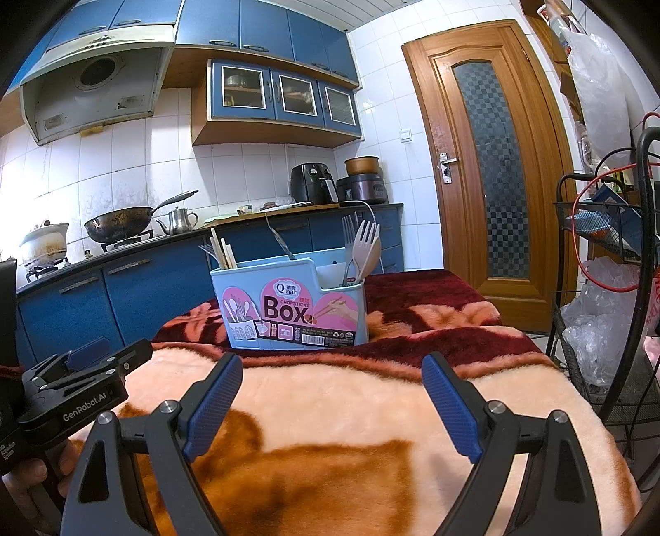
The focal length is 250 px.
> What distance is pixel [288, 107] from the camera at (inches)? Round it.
approximately 45 inches
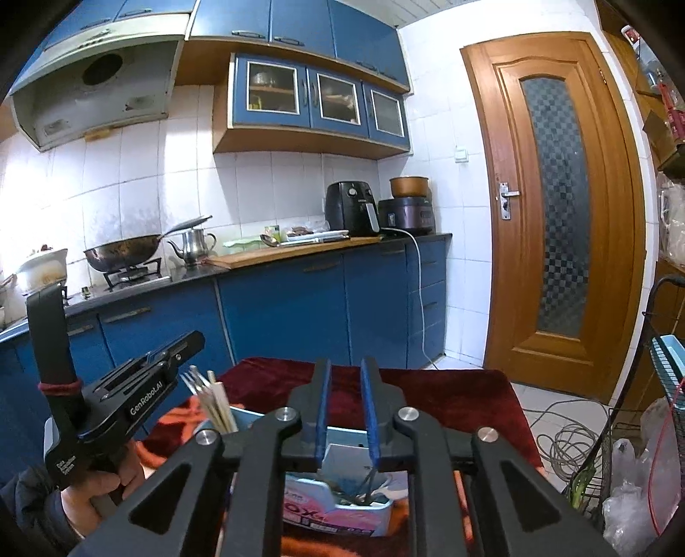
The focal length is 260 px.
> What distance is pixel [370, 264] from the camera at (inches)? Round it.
approximately 42 inches
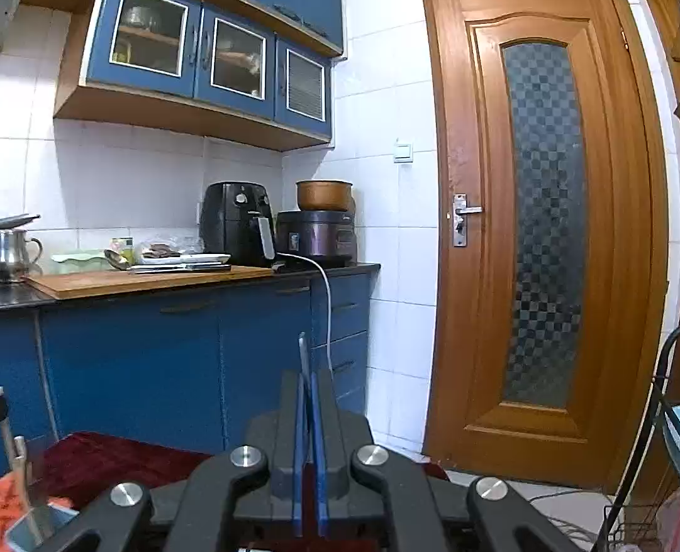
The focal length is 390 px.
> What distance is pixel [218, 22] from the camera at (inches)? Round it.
approximately 42 inches
